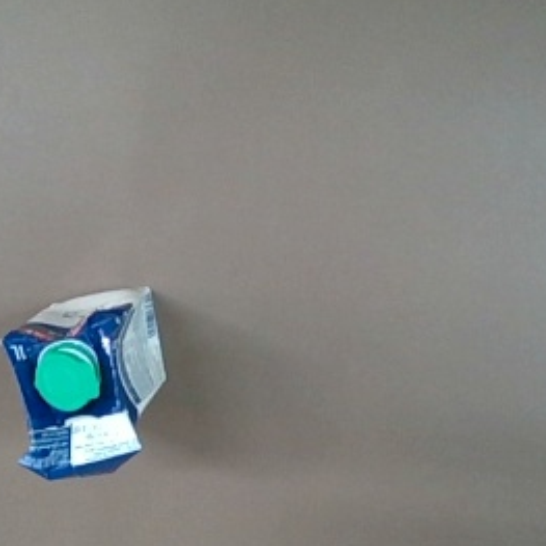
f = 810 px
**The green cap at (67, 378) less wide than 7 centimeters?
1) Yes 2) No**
1

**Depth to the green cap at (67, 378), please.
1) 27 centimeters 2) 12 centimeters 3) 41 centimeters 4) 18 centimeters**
3

